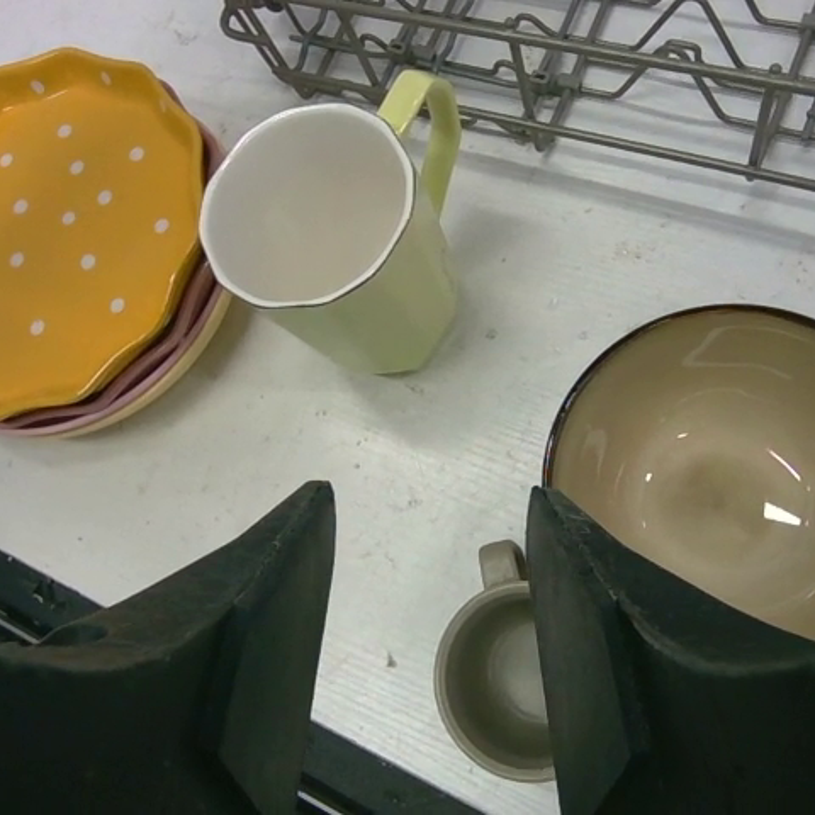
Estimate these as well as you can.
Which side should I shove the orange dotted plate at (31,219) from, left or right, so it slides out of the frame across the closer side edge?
Right
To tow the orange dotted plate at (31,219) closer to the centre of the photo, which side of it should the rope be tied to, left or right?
Right
